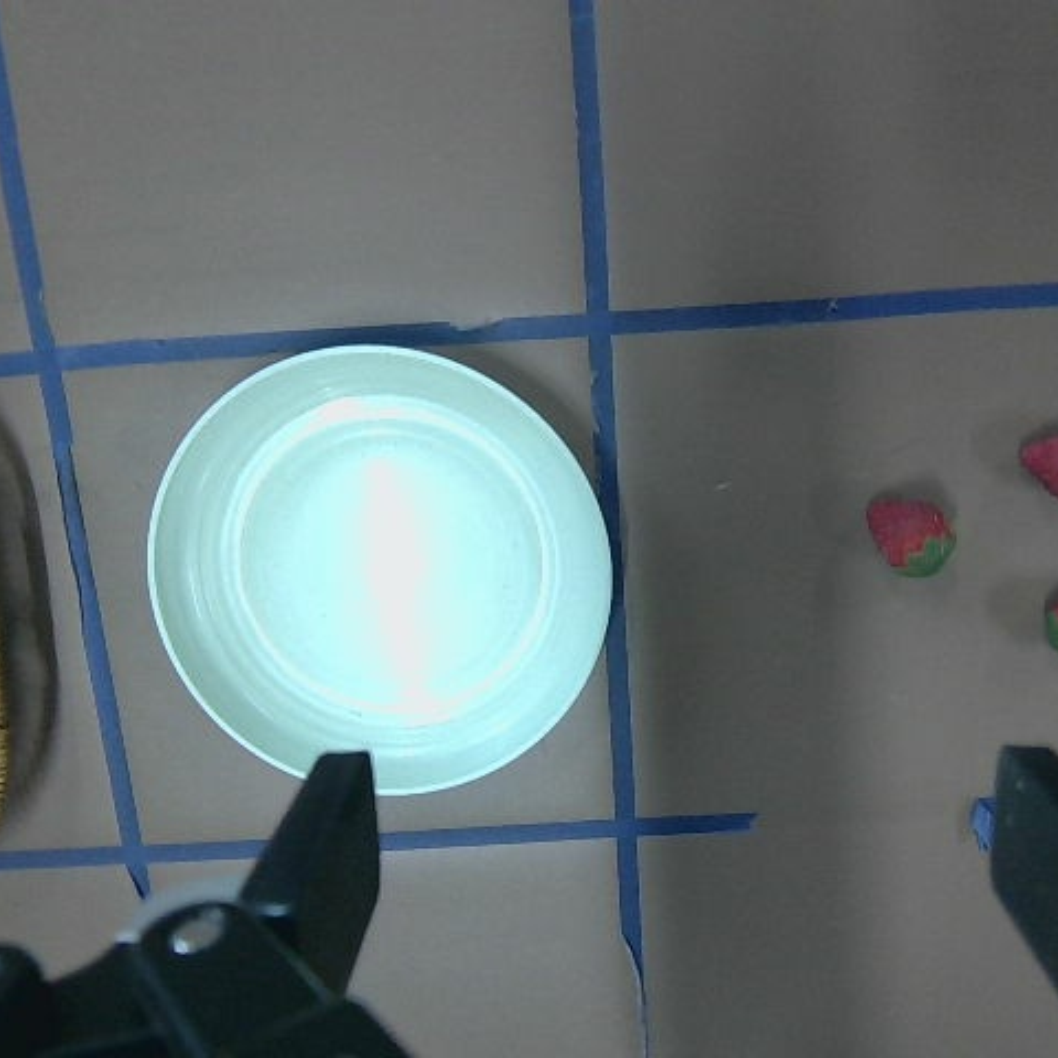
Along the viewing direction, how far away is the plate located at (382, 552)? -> The range from the camera to the plate located at (382, 552) is 45.7 cm.
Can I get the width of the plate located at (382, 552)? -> Side to side, the width of the plate located at (382, 552) is about 19.7 cm.
